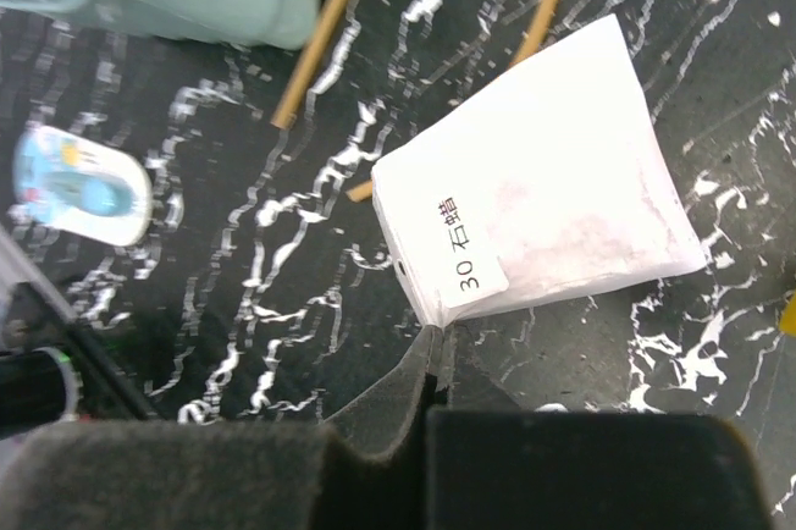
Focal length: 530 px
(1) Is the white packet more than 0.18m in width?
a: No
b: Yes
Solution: a: No
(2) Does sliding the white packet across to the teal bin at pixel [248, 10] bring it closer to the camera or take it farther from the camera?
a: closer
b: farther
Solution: b: farther
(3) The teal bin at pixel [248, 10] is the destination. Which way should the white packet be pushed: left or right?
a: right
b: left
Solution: b: left
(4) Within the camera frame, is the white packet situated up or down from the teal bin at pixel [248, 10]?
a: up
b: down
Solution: b: down
